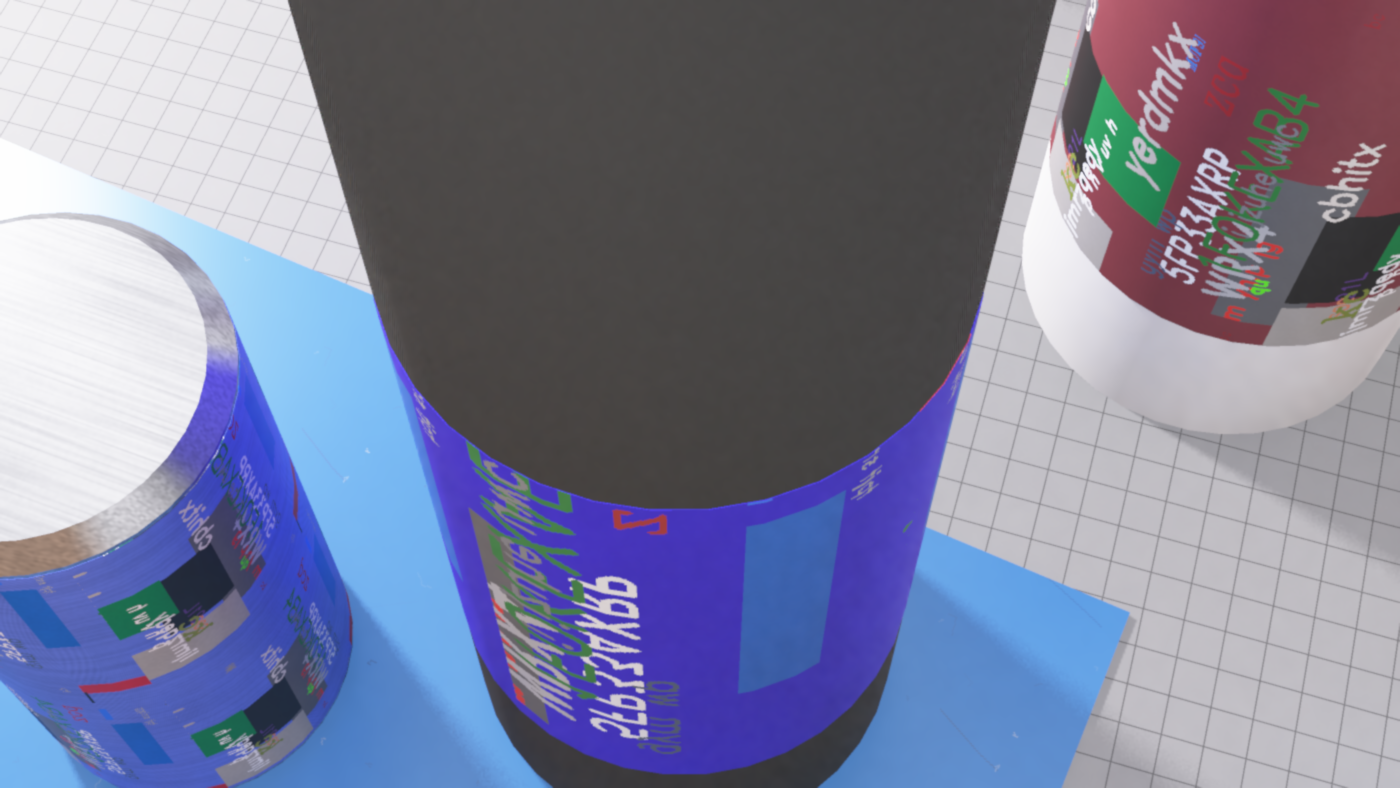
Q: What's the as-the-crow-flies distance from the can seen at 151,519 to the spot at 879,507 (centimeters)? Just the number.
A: 11.1
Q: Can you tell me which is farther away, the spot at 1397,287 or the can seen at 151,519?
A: spot at 1397,287
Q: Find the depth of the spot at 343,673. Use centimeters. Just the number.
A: 39.6
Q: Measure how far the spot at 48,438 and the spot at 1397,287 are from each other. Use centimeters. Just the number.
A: 26.0
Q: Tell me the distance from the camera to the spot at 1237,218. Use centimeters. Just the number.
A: 36.2
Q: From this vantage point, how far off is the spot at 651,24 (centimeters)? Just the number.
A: 17.4
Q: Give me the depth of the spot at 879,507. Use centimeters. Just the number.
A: 27.5
